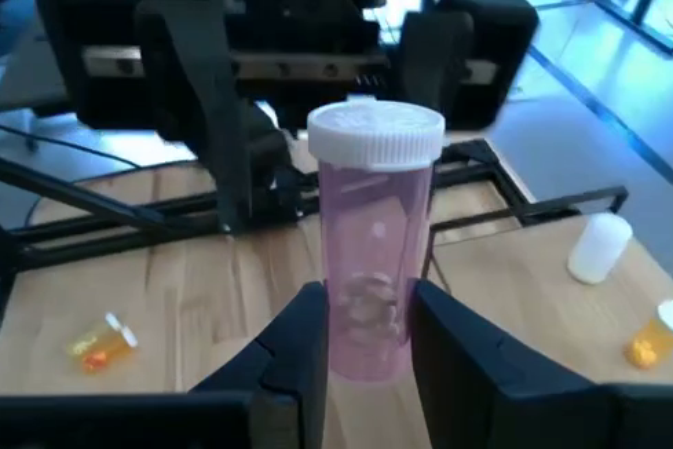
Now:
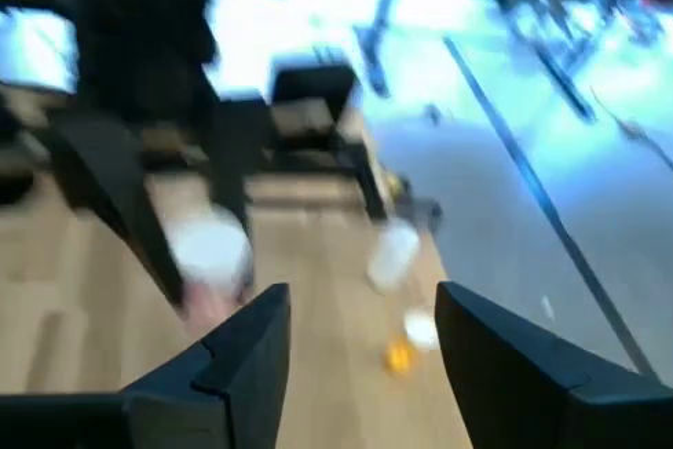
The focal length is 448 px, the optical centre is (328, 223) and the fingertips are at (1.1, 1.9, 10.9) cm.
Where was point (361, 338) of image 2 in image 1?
[591, 335]
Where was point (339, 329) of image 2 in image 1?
[566, 331]
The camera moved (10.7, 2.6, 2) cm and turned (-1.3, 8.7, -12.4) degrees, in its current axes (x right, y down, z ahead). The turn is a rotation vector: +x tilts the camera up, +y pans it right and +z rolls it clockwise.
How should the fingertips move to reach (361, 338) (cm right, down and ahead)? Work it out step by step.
Match in image 1: (591, 335)
Lens distortion: small
Without the rotation = (591, 335) rotated by (1.3, -8.7, 12.4) degrees = (480, 360)
Disparity in x = 480 - 361 = 119 px
Pixels from centre = 480 - 328 = 152 px
Depth = (focal length × move right - pixels from centre × move ahead) / disparity = (448 × 10.7 - 152 × 2) / 119 = (4793.6 - 304) / 119 = 4489.6 / 119 = 37.7 cm
Right of the camera = (x - centre x) × depth / focal length = (361 - 328) × 37.7 / 448 = 2.8 cm
Down from the camera = (y - centre y) × depth / focal length = (338 - 223) × 37.7 / 448 = 9.7 cm
From the fingertips = (right, down, depth) - fingertips = (2.8, 9.7, 37.7) - (1.1, 1.9, 10.9) = (1.7, 7.8, 26.8) cm
Is that point where the fingertips would close? no
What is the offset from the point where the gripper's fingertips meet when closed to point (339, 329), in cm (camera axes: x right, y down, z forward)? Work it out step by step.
Match in image 1: (566, 331)
Lens distortion: small
Without the rotation = (566, 331) rotated by (1.3, -8.7, 12.4) degrees = (459, 352)
Disparity in x = 459 - 339 = 120 px
Pixels from centre = 459 - 328 = 131 px
Depth = (focal length × move right - pixels from centre × move ahead) / disparity = (448 × 10.7 - 131 × 2) / 120 = (4793.6 - 262) / 120 = 4531.6 / 120 = 37.8 cm
Right of the camera = (x - centre x) × depth / focal length = (339 - 328) × 37.8 / 448 = 0.9 cm
Down from the camera = (y - centre y) × depth / focal length = (329 - 223) × 37.8 / 448 = 8.9 cm
From the fingertips = (right, down, depth) - fingertips = (0.9, 8.9, 37.8) - (1.1, 1.9, 10.9) = (-0.2, 7.0, 26.9) cm
Is that point where the fingertips would close? no
